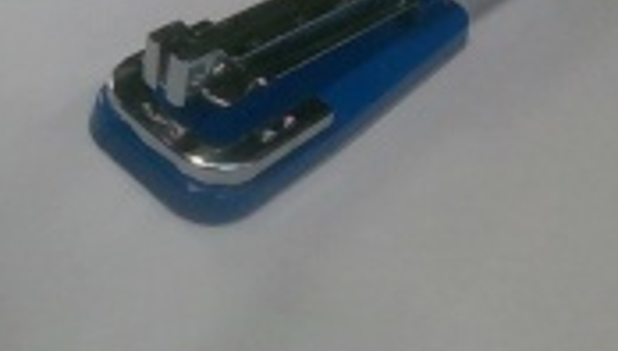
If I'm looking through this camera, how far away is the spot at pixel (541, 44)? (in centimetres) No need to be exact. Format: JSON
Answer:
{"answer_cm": 29}
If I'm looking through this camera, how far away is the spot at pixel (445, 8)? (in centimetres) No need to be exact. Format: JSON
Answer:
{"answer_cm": 27}
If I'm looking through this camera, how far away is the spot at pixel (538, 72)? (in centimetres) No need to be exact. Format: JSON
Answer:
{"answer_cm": 28}
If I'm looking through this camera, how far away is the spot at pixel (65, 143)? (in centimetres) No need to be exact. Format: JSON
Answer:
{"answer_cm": 21}
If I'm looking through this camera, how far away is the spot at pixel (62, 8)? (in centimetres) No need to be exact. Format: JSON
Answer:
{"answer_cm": 25}
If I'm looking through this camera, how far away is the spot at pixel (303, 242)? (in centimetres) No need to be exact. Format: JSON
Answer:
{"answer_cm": 21}
